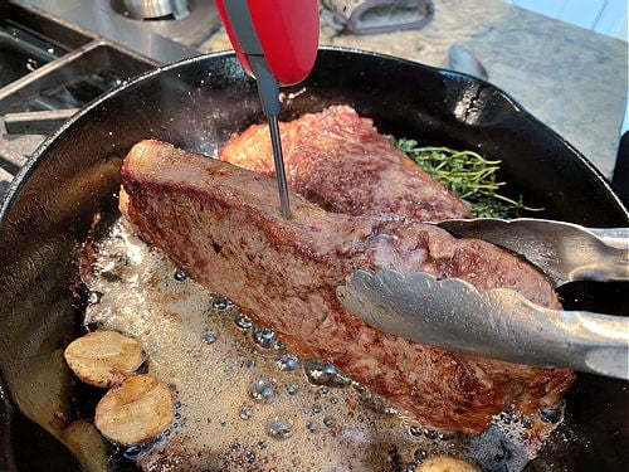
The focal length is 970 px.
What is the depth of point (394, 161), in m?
0.433
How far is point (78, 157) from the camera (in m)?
0.436
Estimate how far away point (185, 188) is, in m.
0.401
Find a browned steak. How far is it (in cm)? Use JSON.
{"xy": [310, 273], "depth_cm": 37.3}
